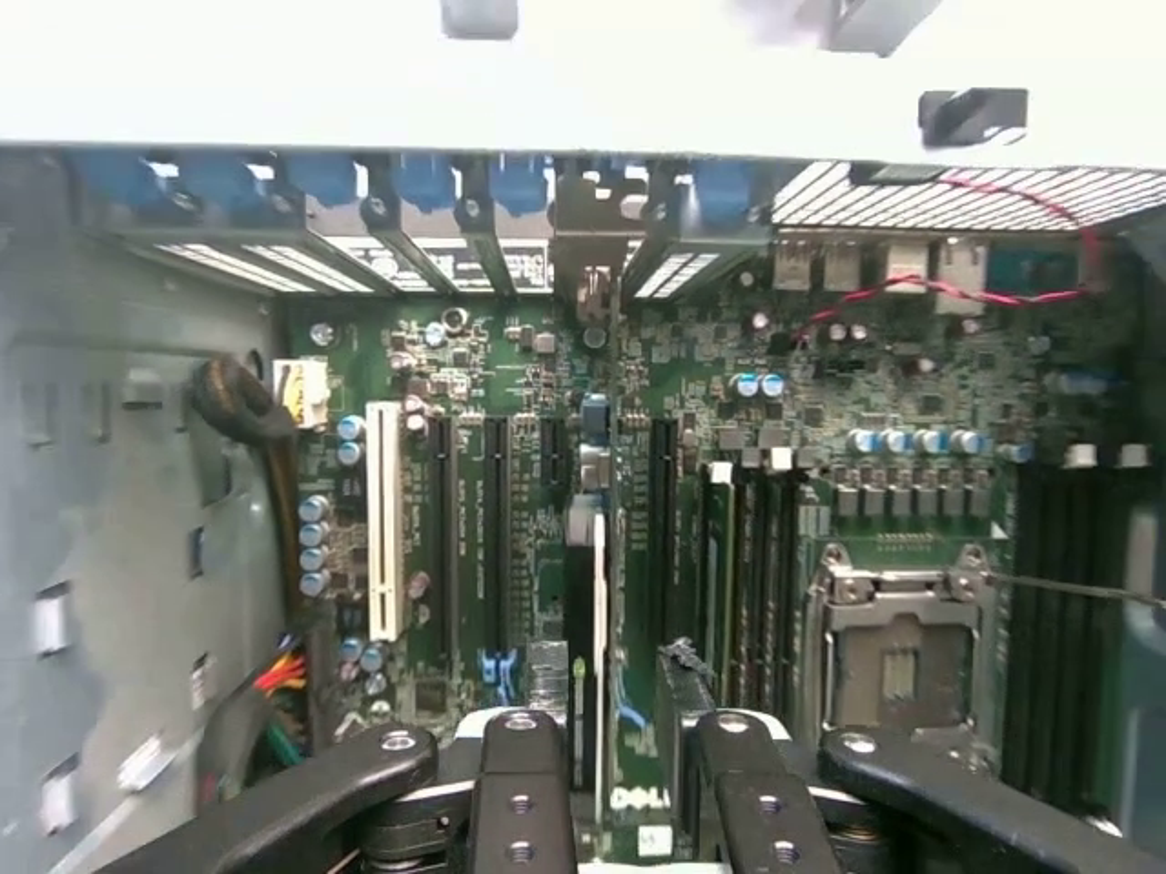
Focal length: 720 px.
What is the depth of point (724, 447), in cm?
26.7
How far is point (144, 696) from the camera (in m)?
0.181
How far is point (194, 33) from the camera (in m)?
0.110
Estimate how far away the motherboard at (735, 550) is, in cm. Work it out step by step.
Actual size ≈ 27.5 cm
Opposite edges: (305, 596), (1022, 521)
Apparent size = √((1022 - 305)² + (596 - 521)²) = 721 px
Depth = focal length · actual size / apparent size = 720 · 27.5 / 721 = 27.5 cm
